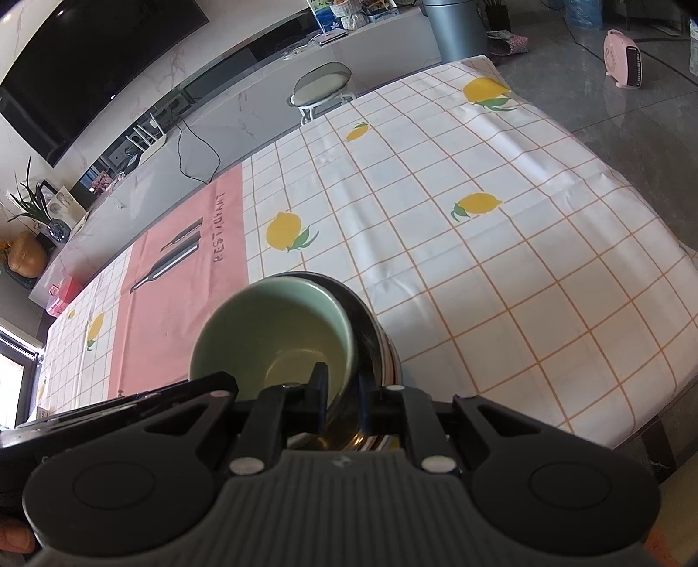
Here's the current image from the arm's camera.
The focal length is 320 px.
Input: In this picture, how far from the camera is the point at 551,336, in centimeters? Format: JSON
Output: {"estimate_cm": 20.2}
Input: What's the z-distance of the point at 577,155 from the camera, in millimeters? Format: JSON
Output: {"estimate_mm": 261}
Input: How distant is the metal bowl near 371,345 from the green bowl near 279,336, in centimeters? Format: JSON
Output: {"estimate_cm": 6.4}
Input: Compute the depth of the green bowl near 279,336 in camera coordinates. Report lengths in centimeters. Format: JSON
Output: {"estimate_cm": 18.2}
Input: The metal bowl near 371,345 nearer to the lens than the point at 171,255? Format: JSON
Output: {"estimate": true}
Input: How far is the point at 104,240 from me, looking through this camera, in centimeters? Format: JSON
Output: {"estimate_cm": 154.6}
